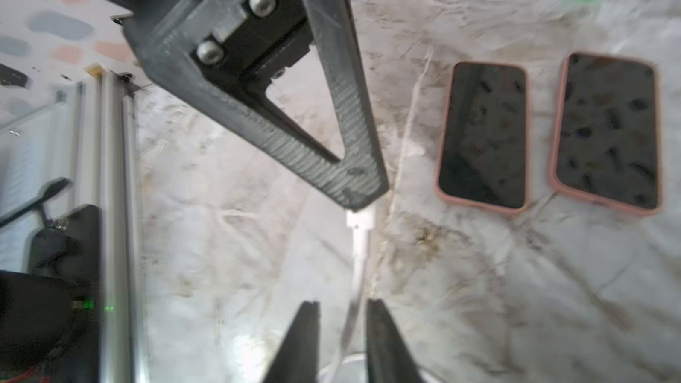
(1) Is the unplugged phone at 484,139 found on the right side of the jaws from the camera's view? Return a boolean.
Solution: True
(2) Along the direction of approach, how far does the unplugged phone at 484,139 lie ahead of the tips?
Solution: 17.7 cm ahead.
